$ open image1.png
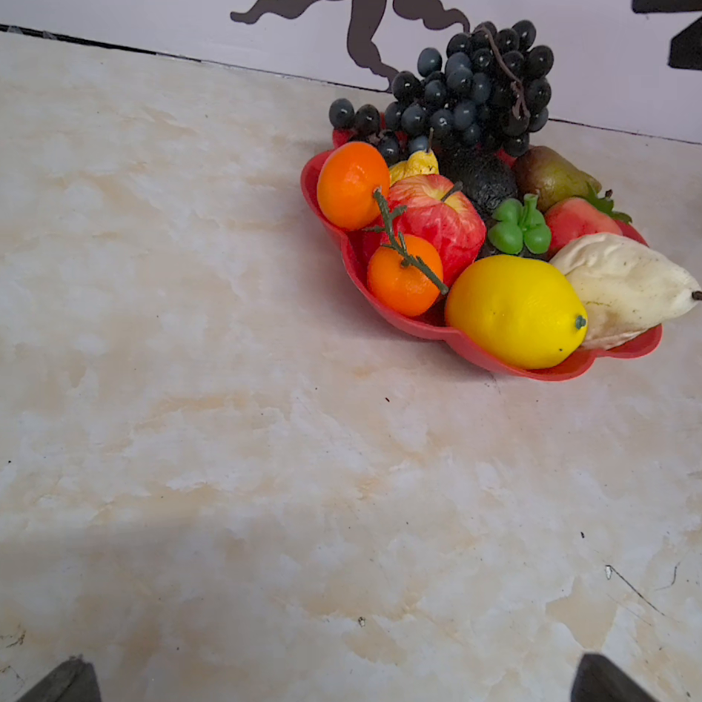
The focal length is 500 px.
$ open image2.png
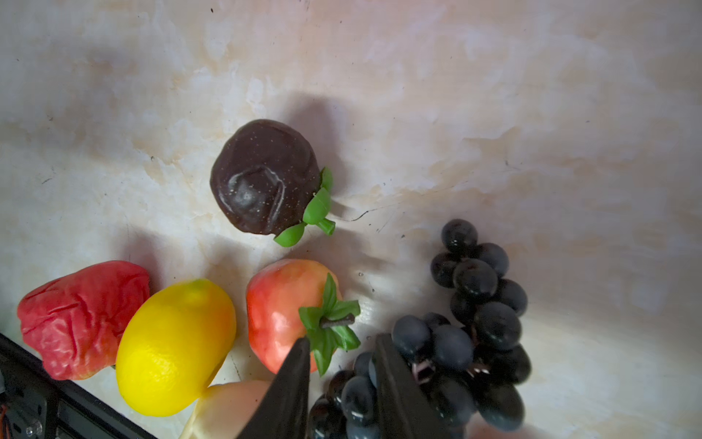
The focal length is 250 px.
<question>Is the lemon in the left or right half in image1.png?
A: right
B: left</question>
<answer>A</answer>
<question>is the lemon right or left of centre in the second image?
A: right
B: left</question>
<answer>B</answer>
